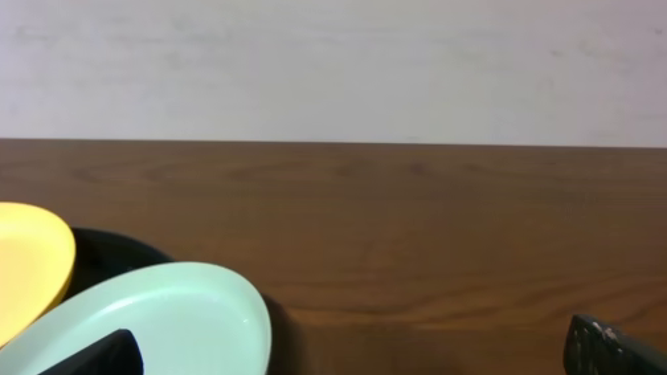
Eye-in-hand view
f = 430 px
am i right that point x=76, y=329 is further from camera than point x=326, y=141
No.
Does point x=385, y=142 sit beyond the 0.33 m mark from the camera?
Yes.
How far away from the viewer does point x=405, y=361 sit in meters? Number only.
0.288
